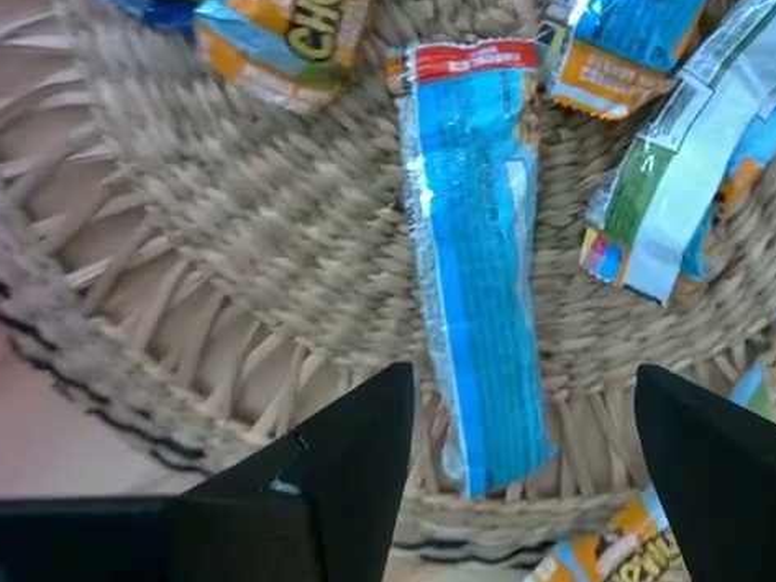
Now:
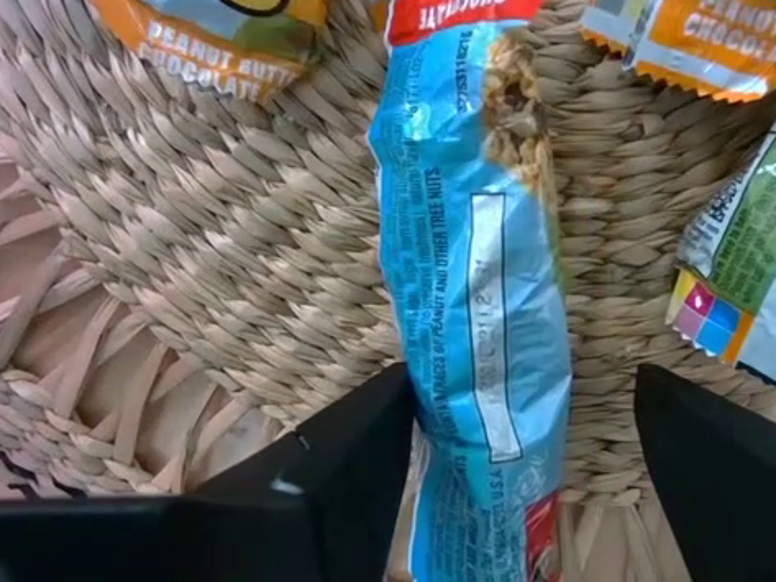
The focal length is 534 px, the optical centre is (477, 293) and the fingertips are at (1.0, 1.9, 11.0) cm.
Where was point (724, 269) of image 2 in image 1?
[611, 223]
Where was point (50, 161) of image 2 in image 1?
[143, 156]
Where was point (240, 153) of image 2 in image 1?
[286, 150]
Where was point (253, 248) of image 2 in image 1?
[294, 218]
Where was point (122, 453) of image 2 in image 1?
[182, 379]
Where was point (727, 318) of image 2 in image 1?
[615, 255]
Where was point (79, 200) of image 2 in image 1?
[163, 185]
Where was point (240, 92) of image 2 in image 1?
[297, 109]
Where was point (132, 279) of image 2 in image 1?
[200, 243]
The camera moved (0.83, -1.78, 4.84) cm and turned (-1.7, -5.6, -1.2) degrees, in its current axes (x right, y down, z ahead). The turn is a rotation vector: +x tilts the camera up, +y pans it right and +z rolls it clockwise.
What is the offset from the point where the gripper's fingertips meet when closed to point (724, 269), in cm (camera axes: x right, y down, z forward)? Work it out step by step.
Match in image 1: (611, 223)
Lens distortion: small
Without the rotation = (611, 223) rotated by (1.7, 5.6, 1.2) degrees = (670, 208)
Disparity in y = 208 - 269 = -61 px
Pixels from centre = 208 - 293 = -85 px
Depth = (focal length * move down - pixels from centre * move ahead) / disparity = (534 * (-1.78) - (-85) * 4.84) / (-61) = (-950.52 - (-411.4)) / (-61) = -539.12 / (-61) = 8.8 cm
Right of the camera = (x - centre x) * depth / focal length = (724 - 477) * 8.8 / 534 = 4.1 cm
Down from the camera = (y - centre y) * depth / focal length = (269 - 293) * 8.8 / 534 = -0.4 cm
Offset = (right, down, depth) - fingertips = (4.1, -0.4, 8.8) - (1.0, 1.9, 11.0) = (3.1, -2.3, -2.2) cm
Is that point where the fingertips would close? no
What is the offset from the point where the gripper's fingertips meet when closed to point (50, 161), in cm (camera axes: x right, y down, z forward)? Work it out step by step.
Match in image 1: (143, 156)
Lens distortion: small
Without the rotation = (143, 156) rotated by (1.7, 5.6, 1.2) degrees = (212, 141)
Disparity in x = 212 - 50 = 162 px
Pixels from centre = 212 - 477 = -265 px
Depth = (focal length * move right - pixels from centre * move ahead) / disparity = (534 * 0.83 - (-265) * 4.84) / 162 = (443.22 - (-1282.6)) / 162 = 1725.82 / 162 = 10.7 cm
Right of the camera = (x - centre x) * depth / focal length = (50 - 477) * 10.7 / 534 = -8.6 cm
Down from the camera = (y - centre y) * depth / focal length = (161 - 293) * 10.7 / 534 = -2.6 cm
Offset = (right, down, depth) - fingertips = (-8.6, -2.6, 10.7) - (1.0, 1.9, 11.0) = (-9.6, -4.5, -0.3) cm
Is that point where the fingertips would close? no
